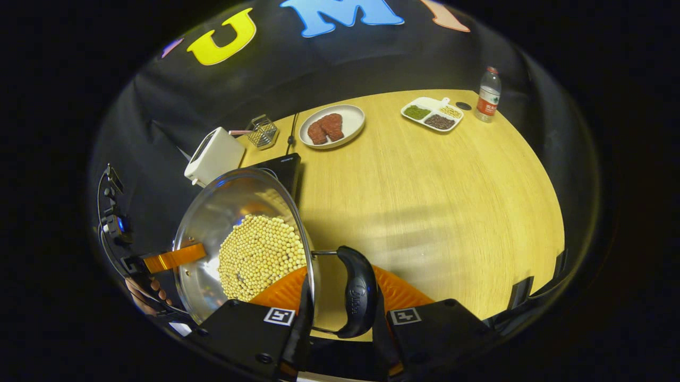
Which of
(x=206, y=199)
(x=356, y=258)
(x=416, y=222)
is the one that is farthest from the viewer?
(x=416, y=222)

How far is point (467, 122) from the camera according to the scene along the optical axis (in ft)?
1.13

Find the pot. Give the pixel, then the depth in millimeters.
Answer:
[223,207], 209 millimeters

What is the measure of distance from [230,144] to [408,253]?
2.149 ft

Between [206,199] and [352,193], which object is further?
[352,193]

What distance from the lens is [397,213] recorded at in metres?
0.30

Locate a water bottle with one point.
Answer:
(487, 87)

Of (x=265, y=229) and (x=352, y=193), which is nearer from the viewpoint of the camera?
(x=265, y=229)

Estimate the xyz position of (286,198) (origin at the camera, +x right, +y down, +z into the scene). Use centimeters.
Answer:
(-4.5, 0.3, 13.6)

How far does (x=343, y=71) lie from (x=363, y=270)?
2.143 ft

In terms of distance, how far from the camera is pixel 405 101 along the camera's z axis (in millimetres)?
462

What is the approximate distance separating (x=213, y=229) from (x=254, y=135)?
43.7 centimetres

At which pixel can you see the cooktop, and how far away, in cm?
(284, 167), 38.5 cm

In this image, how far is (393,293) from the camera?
8.5cm

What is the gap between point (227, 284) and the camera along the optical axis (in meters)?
0.18

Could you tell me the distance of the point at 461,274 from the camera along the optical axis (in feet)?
0.66

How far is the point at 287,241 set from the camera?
0.19 metres

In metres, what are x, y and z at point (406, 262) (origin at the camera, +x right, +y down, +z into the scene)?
(0.107, 0.126, 0.248)

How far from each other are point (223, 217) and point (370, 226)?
252 mm

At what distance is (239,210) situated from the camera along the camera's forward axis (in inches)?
8.49
